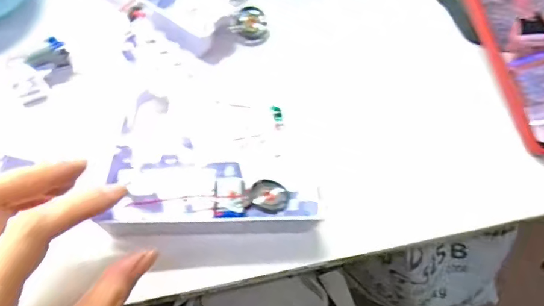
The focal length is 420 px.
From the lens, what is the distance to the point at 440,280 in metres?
0.716

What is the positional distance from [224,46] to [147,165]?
0.116m

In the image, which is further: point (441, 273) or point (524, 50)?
point (441, 273)

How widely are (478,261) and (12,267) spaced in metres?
0.720

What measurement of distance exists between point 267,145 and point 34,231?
145 mm

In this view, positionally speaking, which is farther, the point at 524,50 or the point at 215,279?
the point at 524,50

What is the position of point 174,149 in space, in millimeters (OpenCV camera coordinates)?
(-65, -2, 282)

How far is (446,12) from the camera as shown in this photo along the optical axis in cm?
35.2

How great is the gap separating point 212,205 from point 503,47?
0.240 meters

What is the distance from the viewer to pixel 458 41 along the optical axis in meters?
0.343

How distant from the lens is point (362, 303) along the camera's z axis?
0.948m

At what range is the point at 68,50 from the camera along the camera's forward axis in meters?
0.317

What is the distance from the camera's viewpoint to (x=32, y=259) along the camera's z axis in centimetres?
18.7

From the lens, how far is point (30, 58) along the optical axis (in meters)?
0.302

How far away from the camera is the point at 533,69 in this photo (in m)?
0.308

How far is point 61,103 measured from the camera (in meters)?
0.313

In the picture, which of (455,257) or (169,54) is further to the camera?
(455,257)

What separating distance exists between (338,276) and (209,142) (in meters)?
0.354

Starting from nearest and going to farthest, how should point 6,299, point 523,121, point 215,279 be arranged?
point 6,299
point 215,279
point 523,121

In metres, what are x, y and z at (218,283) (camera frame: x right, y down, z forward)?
(-0.034, 0.083, 0.269)

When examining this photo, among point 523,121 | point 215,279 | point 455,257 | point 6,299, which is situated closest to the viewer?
point 6,299

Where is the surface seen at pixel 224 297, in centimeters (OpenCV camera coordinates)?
(-5.1, 15.5, 45.5)

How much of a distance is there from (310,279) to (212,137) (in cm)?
27.4
